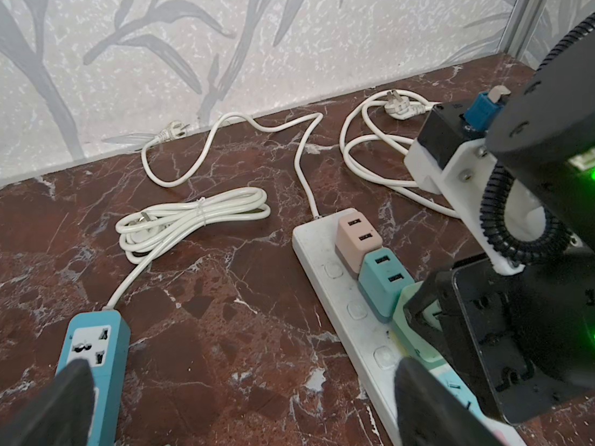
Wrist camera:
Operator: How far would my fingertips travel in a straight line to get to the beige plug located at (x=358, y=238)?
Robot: Close to 25.5 cm.
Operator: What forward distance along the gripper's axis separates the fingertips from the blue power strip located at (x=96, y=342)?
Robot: About 16.8 cm along the axis.
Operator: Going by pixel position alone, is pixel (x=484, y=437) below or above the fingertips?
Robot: Pixel (x=484, y=437) appears below the fingertips in the photo.
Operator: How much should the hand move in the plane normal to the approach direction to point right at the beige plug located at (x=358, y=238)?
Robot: In gripper coordinates, pointing the fingers straight at the beige plug located at (x=358, y=238) calls for a shift of 10.7 cm to the right and 10.8 cm down.
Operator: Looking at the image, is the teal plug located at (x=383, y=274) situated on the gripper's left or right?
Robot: Pretty sure it's right.
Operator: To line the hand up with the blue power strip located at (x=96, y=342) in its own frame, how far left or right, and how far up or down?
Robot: You'd move 12.9 cm to the left and 18.4 cm down.
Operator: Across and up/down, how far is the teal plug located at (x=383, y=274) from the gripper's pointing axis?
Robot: To center the teal plug located at (x=383, y=274) on the tool axis, the gripper moves 11.8 cm to the right and 11.6 cm down.
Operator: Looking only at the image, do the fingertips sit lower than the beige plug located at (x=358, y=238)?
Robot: Yes.
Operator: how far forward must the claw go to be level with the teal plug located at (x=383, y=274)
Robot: 17.0 cm in the pointing direction.
